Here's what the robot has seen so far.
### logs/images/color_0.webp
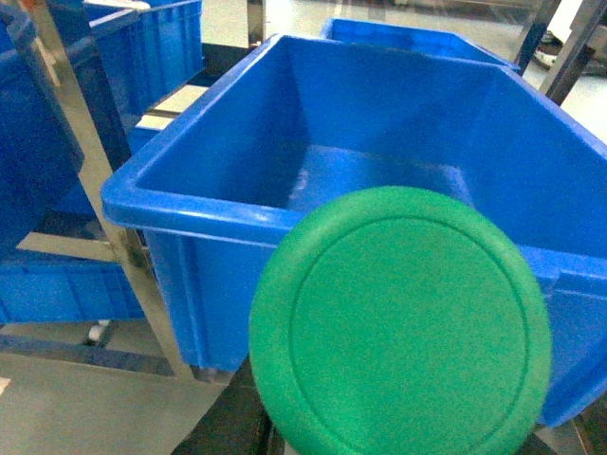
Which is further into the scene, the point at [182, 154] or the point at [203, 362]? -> The point at [203, 362]
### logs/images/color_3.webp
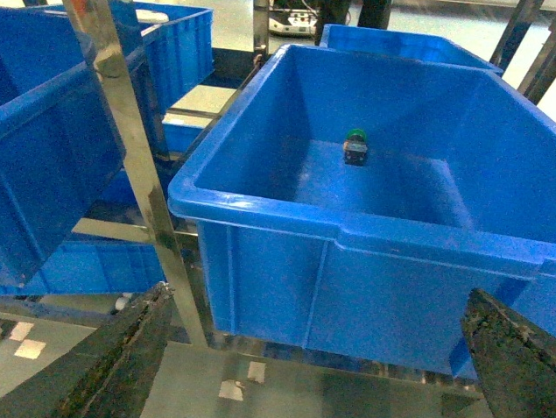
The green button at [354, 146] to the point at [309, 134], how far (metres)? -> ~0.105 m
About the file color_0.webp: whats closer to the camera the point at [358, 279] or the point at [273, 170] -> The point at [358, 279]
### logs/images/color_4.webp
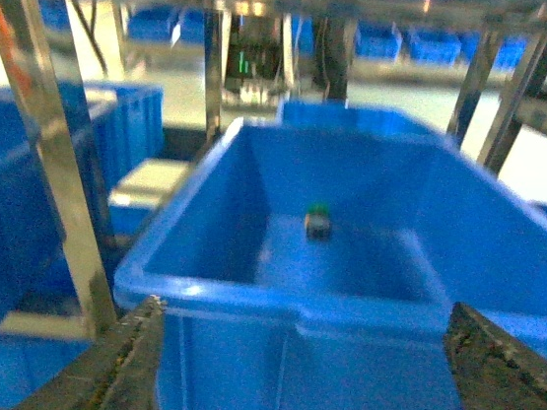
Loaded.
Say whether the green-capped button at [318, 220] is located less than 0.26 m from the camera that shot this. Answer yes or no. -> No
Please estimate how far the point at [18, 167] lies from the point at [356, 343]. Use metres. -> ~0.390 m
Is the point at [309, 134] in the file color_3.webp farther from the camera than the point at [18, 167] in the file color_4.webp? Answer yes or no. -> Yes
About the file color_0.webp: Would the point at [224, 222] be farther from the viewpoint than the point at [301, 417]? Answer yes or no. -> Yes
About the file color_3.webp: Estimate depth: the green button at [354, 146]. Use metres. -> ~0.620 m
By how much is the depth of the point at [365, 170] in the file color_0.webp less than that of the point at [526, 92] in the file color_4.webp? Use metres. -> 0.269 m
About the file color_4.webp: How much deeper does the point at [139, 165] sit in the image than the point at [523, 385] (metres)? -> ~0.831 m
